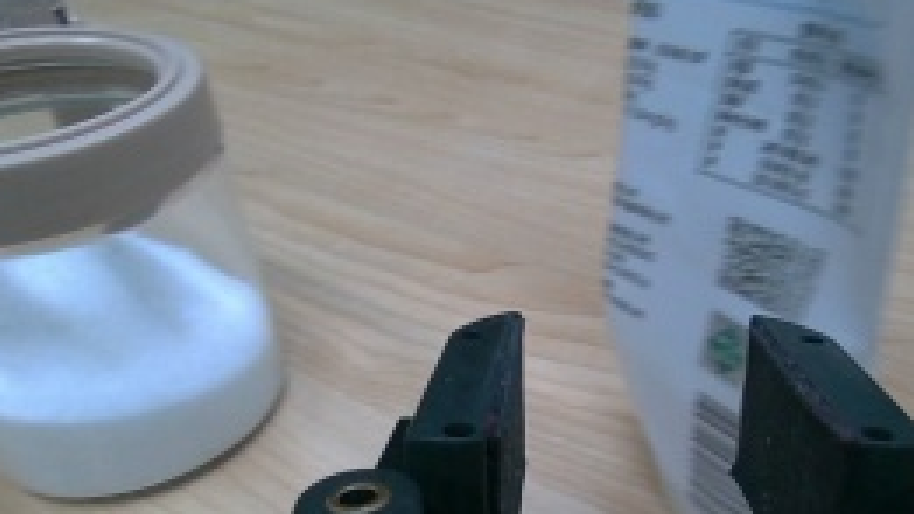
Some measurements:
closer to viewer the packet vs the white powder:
The packet.
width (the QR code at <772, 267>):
13 mm.
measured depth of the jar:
144 mm.
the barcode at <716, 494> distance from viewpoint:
168 mm.
